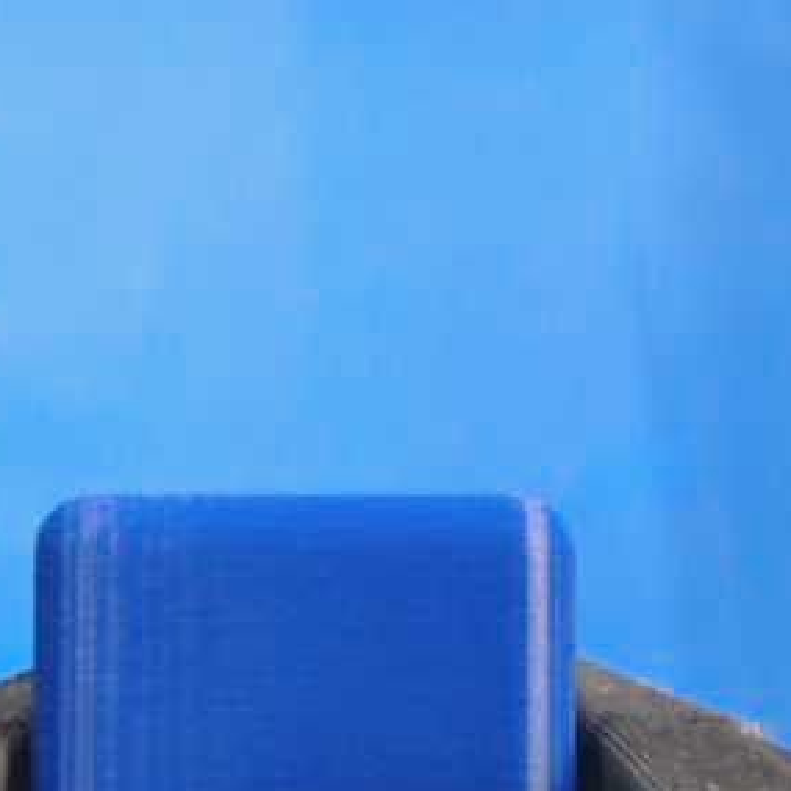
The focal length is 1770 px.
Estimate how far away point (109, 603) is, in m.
0.140
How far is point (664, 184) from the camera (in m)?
0.451
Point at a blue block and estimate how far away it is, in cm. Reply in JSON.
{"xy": [303, 698], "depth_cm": 13.9}
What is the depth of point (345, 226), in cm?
45.2
